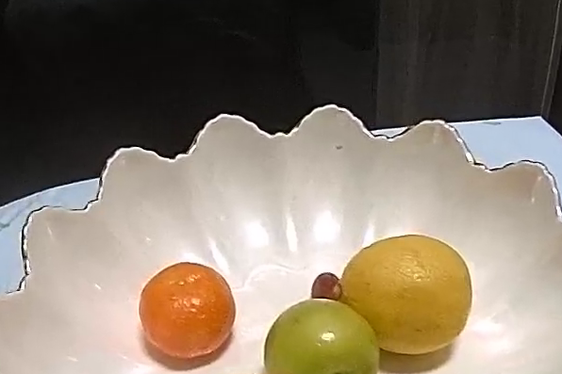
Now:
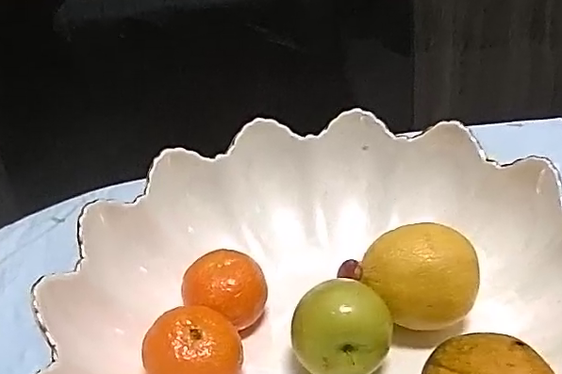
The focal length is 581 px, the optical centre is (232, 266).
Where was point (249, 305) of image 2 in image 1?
[214, 326]
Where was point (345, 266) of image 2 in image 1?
[320, 281]
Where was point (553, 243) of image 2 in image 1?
[545, 255]
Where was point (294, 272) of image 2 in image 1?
[263, 287]
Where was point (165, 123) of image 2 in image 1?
[114, 120]
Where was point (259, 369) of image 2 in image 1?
out of view
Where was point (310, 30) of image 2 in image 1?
[271, 21]
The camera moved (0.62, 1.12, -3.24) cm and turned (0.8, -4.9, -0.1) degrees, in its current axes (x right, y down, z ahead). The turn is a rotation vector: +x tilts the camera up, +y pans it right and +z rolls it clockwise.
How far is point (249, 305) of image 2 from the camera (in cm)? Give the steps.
In image 1: (214, 326)
Lens distortion: small
Corrected for the turn = (214, 326) rotated by (-0.8, 4.9, 0.1) degrees = (264, 334)
Shift in y = 334 - 305 = 29 px
Pixels from centre = 334 - 266 = 68 px
Depth = (focal length × move down - pixels from centre × move ahead) / shift = (581 × 1.12 - 68 × (-3.24)) / 29 = (650.72 - (-220.32)) / 29 = 871.04 / 29 = 30.0 cm
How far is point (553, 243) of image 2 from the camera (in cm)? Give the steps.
In image 1: (545, 255)
Lens distortion: too large to triangulate
Depth ≈ 27.9 cm
